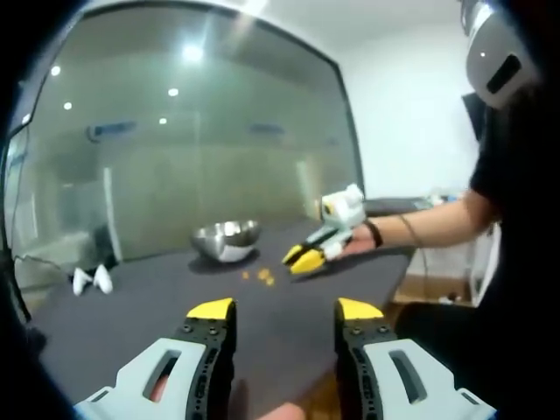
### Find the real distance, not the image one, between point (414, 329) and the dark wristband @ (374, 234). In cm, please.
24.4 cm

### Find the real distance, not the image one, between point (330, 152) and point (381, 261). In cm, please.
113.0 cm

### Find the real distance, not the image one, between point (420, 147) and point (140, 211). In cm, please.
186.4 cm

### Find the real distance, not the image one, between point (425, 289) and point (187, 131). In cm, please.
200.1 cm

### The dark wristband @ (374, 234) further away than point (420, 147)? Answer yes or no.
no

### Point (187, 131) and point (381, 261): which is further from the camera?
point (187, 131)

